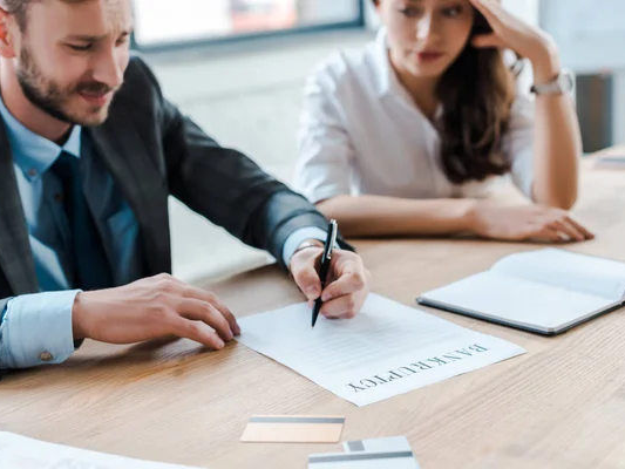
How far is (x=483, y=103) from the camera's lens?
186cm

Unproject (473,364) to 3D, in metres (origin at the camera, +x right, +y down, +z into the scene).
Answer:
(0.19, 0.15, 0.96)

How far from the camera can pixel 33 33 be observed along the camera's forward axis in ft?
4.23

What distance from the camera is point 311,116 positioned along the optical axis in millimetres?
1854

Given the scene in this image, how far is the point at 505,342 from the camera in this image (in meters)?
1.02

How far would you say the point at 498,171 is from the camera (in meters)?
1.88

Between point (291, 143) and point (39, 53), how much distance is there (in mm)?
1849

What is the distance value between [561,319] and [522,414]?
278 mm

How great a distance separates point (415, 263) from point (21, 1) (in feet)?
2.51

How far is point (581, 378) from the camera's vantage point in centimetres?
91

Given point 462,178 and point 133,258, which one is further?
point 462,178

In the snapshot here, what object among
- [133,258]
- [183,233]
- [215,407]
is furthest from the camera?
[183,233]

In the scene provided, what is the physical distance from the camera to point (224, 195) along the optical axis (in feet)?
5.04

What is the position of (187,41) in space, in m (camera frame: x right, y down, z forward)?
(-0.44, -0.68, 2.90)

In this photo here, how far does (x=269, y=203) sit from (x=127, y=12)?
41 centimetres

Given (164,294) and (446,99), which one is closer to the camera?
(164,294)

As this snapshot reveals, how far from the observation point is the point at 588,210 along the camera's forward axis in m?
1.70

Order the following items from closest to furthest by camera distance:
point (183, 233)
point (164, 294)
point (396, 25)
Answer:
1. point (164, 294)
2. point (396, 25)
3. point (183, 233)

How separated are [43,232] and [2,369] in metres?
0.42

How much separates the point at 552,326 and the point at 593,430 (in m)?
0.27

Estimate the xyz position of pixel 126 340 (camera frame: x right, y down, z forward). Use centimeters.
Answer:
(-24, 14, 105)

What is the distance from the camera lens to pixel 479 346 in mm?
1014

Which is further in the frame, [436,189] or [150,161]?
[436,189]
